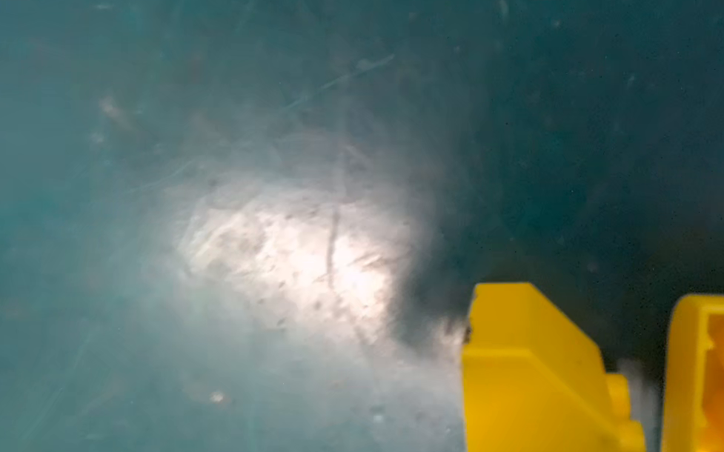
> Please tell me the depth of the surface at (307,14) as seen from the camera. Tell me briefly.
The depth of the surface at (307,14) is 11.8 centimetres.
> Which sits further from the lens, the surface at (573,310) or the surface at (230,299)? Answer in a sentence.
Depth comparison of the surface at (230,299) and the surface at (573,310): the farther is the surface at (230,299).
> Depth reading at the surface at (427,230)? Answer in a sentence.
From where the picture was taken, the surface at (427,230) is about 12.1 centimetres away.
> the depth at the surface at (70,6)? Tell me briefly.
The depth of the surface at (70,6) is 13.5 centimetres.
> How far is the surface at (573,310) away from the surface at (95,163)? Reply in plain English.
Straight-line distance, the surface at (573,310) to the surface at (95,163): 12.8 centimetres.
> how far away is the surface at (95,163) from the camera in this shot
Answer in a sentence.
Relative to the camera, the surface at (95,163) sits at a depth of 14.4 centimetres.
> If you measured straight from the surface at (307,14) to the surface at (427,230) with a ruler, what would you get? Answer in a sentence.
The actual distance between the surface at (307,14) and the surface at (427,230) is close to 5.4 centimetres.
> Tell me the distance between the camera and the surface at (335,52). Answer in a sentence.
The surface at (335,52) appears at a camera distance of 11.8 centimetres.
